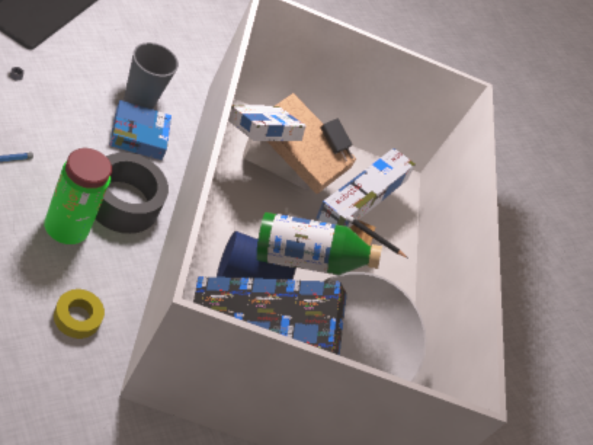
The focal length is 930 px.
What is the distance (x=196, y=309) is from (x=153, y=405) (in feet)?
0.698

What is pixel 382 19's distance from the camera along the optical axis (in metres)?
1.867

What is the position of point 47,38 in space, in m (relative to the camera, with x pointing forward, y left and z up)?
(1.453, 0.397, 0.293)

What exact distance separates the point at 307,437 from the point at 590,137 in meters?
1.040

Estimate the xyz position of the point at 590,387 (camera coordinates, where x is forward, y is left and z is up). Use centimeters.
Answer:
(147.5, -45.0, -25.2)

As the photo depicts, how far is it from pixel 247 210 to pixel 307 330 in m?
0.354

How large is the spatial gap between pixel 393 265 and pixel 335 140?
0.221m

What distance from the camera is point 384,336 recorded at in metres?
1.275

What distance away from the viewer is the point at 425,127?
1.541 metres

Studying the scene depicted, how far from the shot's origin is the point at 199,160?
1249 mm

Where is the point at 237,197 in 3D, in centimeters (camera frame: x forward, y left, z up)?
(141.3, 9.0, 3.9)

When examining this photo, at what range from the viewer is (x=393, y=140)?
1571 millimetres

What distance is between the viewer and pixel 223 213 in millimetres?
1382

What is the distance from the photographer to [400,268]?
1461 mm

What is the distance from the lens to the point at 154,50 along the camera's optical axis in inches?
55.76

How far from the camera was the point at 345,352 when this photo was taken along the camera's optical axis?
1.265m
